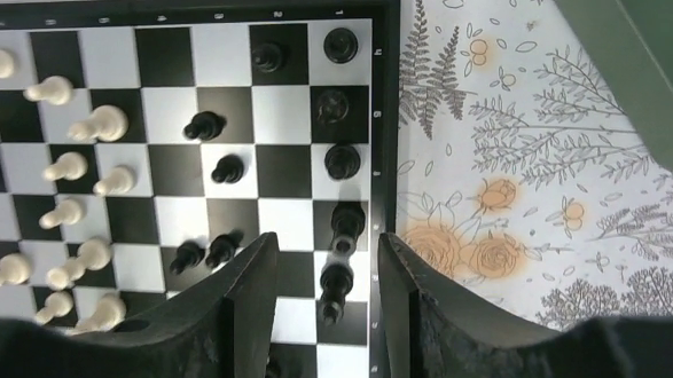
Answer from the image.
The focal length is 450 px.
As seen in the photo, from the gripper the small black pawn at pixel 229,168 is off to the left.
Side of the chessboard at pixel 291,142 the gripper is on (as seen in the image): right
